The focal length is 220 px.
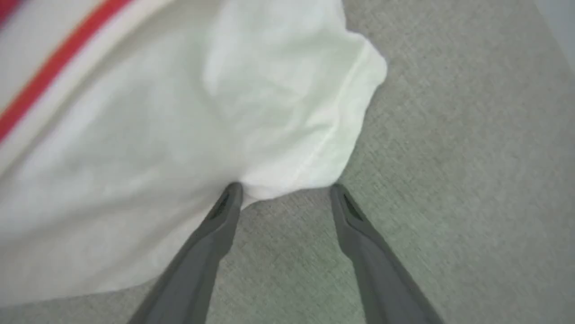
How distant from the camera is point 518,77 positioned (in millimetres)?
136

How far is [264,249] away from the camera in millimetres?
108

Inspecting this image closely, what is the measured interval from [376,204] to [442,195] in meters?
0.042

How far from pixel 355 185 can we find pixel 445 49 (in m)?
0.095

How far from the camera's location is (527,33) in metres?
0.139

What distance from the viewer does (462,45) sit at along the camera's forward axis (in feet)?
0.412

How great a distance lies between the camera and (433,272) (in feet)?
0.411

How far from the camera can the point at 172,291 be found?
59 millimetres

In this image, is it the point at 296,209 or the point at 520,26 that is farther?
the point at 520,26

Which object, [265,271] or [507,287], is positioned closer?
[265,271]

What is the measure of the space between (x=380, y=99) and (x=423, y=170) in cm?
4.6

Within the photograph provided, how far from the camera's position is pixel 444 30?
12.3cm

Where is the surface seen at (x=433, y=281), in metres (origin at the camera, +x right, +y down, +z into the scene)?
(0.086, 0.070, 0.126)

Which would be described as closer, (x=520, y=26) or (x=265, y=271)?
(x=265, y=271)

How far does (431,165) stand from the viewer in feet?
0.399

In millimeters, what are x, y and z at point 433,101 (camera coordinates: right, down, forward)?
(82, -33, 121)

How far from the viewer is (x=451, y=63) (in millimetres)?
124

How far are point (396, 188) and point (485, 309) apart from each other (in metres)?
0.109

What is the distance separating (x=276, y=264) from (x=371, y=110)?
0.092m

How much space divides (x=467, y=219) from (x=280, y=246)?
0.112m

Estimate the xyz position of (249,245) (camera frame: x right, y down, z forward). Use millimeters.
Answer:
(-18, 41, 107)
